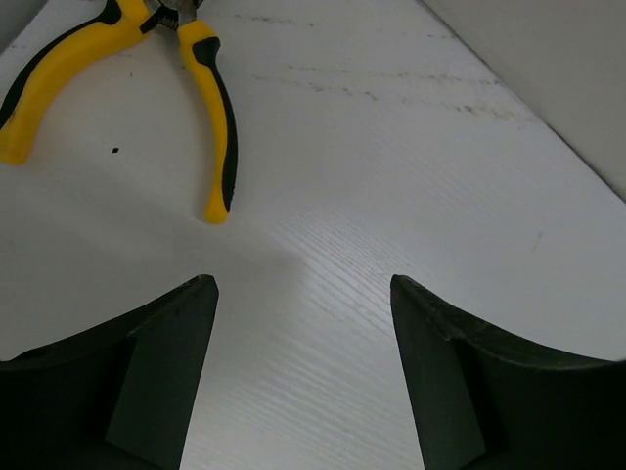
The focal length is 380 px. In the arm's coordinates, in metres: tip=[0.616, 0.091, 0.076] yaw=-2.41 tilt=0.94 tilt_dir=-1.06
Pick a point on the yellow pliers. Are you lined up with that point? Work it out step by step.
Yellow pliers: pixel (124, 22)
Spot straight below the gripper: (276, 274)
Gap right in the picture ≈ -0.069 m
Gap up in the picture ≈ 0.110 m
Picture right, in the arm's axes = (cos(yaw), sin(yaw)) = (cos(-2.41), sin(-2.41)) = (-0.744, -0.668)
Picture up, in the arm's axes = (-sin(yaw), cos(yaw)) = (0.668, -0.744)
Move = gap right × picture right + gap up × picture up = -0.069 × (-0.744, -0.668) + 0.110 × (0.668, -0.744) = (0.125, -0.036) m
New position = tip + move = (0.616, 0.091) + (0.125, -0.036) = (0.741, 0.055) m
Length of the move = √(0.125² + (-0.036)²) = 0.130 m
Lined up (within 0.02 m)? 0.130 ≥ 0.02, so no
